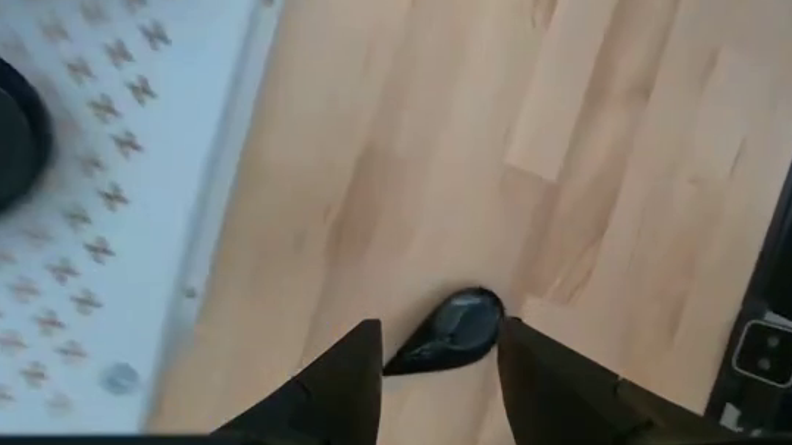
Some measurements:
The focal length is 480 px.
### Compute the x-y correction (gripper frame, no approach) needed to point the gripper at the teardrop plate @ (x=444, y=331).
Right by 0.017 m, down by 0.088 m.

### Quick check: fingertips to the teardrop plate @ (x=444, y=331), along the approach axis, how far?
Roughly 0.172 m.

